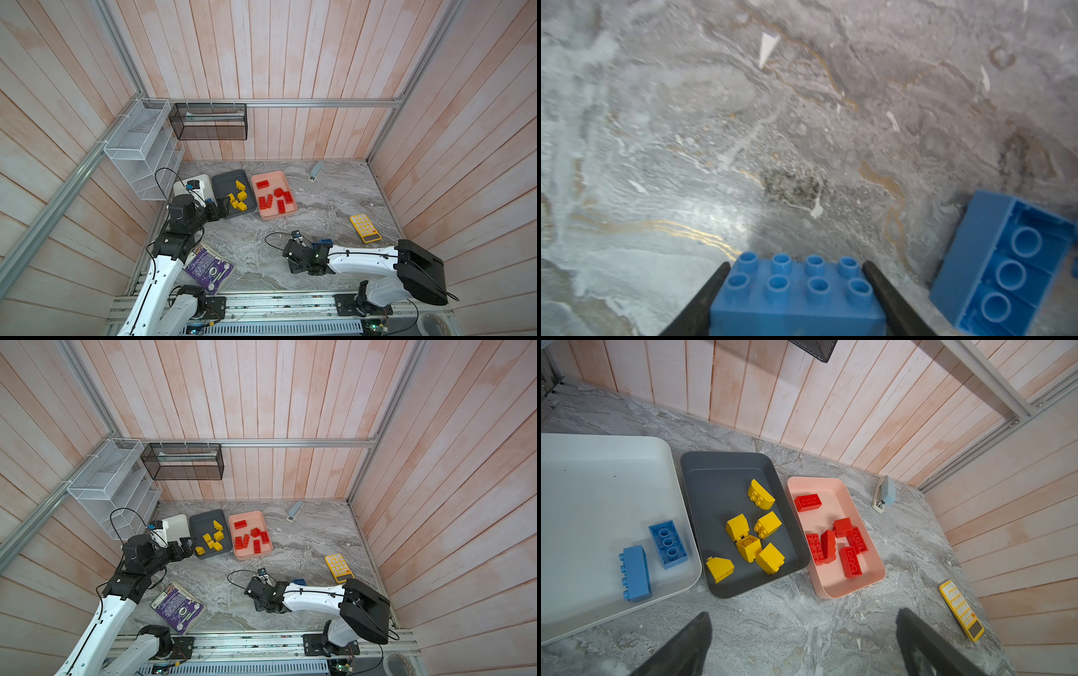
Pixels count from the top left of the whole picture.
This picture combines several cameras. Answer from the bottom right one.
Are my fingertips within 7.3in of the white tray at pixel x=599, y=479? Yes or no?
No

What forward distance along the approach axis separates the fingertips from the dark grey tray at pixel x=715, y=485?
31.9cm

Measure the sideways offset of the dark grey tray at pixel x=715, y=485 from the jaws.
18.2cm left

